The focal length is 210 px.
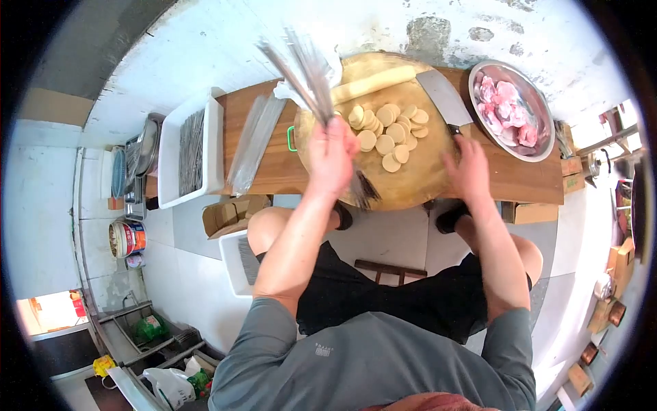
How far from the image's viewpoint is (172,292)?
4.495 feet

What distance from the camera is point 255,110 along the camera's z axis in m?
0.638

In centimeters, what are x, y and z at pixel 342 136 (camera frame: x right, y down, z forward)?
(1.9, -9.8, 26.9)

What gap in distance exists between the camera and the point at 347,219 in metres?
0.831

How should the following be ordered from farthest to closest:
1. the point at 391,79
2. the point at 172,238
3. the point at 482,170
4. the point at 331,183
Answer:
1. the point at 172,238
2. the point at 391,79
3. the point at 482,170
4. the point at 331,183

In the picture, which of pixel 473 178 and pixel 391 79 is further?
pixel 391 79

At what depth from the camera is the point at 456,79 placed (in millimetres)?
486

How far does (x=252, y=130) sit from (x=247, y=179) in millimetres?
167

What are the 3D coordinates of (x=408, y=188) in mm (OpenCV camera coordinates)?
(186, -50, 468)

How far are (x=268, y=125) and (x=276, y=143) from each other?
2.85 inches

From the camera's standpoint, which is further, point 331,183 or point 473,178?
point 473,178

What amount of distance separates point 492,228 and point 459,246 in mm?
600

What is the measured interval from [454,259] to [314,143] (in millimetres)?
841

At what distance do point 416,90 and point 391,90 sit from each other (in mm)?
67

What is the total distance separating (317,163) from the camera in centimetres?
27.3

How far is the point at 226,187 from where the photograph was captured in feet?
2.250

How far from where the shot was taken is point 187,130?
27.09 inches

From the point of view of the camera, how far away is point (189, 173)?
0.681m

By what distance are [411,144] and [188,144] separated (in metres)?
0.803

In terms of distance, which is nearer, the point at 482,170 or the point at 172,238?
the point at 482,170

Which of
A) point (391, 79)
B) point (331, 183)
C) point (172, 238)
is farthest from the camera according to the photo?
point (172, 238)

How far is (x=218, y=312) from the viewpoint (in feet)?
4.388

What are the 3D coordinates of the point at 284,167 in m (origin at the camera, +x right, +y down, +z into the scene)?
(-0.139, -0.132, 0.643)
